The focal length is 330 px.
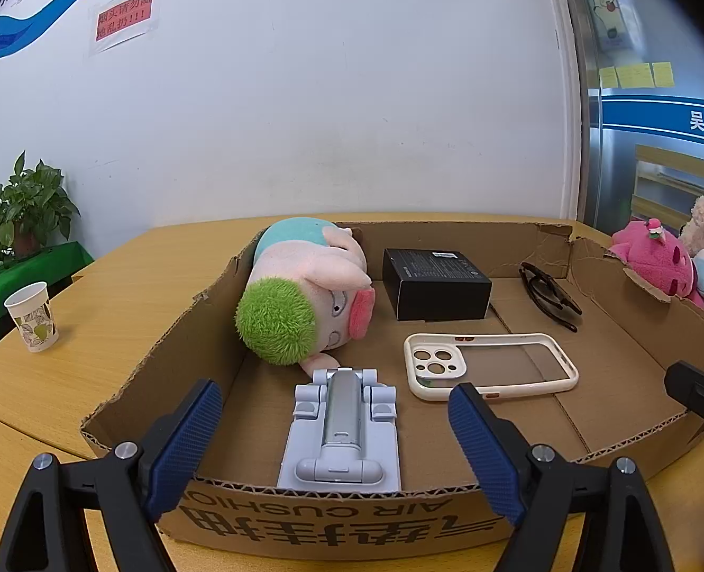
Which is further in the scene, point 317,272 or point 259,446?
point 317,272

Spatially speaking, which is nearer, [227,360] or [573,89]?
[227,360]

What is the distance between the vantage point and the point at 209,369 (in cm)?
20.2

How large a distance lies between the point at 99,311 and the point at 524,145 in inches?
43.43

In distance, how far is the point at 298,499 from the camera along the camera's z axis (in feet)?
0.27

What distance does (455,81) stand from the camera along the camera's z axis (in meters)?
0.75

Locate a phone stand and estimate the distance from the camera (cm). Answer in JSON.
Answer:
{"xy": [340, 429], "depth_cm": 17.1}

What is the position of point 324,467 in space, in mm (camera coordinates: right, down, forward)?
(-13, 92, 146)

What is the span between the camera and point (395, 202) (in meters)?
0.89

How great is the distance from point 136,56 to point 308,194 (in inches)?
28.95

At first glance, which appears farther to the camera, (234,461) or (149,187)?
(149,187)

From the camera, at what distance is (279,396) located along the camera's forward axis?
0.752 ft

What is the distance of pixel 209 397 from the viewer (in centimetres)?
9.5

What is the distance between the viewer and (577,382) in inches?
8.87

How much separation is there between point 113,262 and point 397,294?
2.011 ft

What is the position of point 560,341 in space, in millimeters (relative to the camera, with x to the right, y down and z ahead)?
(217, 56, 284)

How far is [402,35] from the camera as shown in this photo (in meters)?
0.69

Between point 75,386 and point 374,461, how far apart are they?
0.29 m
